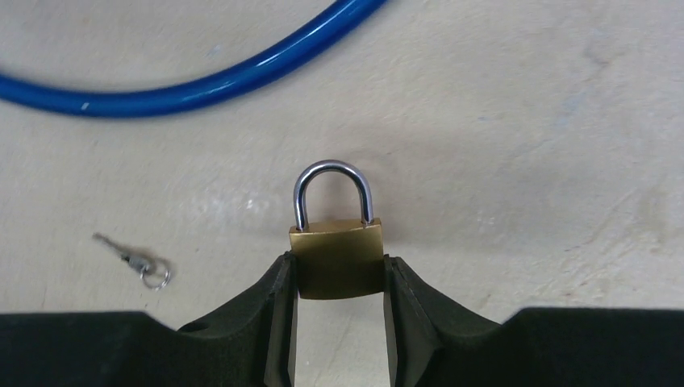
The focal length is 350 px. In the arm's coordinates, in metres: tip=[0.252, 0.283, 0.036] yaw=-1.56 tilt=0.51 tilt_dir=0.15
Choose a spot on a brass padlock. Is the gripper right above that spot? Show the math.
Brass padlock: pixel (338, 245)
Where the gripper would land: (343, 259)
Gap right in the image: about -0.001 m
Gap up in the image: about 0.012 m
Image right, in the arm's axes = (cos(yaw), sin(yaw)) = (cos(-1.56), sin(-1.56)) = (0.011, -1.000)
Image up, in the arm's axes = (-sin(yaw), cos(yaw)) = (1.000, 0.011)
Move = gap right * image right + gap up * image up = -0.001 * (0.011, -1.000) + 0.012 * (1.000, 0.011) = (0.012, 0.001) m
Target = tip + move = (0.252, 0.283) + (0.012, 0.001) = (0.264, 0.284) m
Distance to move = sqrt(0.012^2 + 0.001^2) = 0.012 m
Lined up (within 0.02 m)? 0.012 < 0.02, so yes
